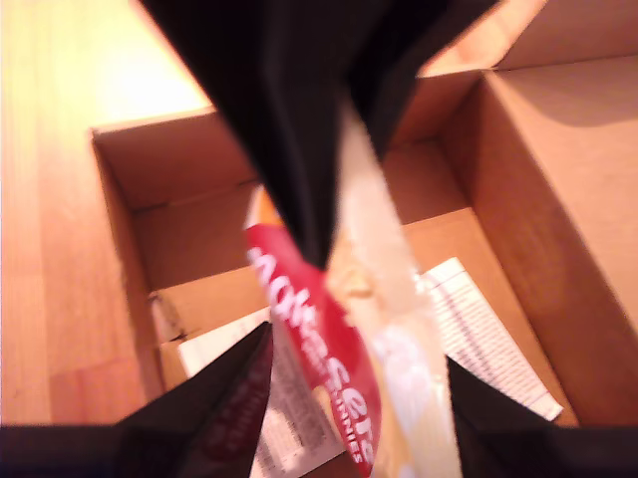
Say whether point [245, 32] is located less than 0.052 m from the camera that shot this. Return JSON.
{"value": false}
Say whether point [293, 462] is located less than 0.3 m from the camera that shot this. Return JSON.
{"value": true}
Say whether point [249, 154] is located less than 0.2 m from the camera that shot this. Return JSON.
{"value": true}
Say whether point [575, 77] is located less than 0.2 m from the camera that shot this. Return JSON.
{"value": false}
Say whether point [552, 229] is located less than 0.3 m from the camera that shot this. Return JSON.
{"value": true}
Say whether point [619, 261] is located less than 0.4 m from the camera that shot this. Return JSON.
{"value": true}
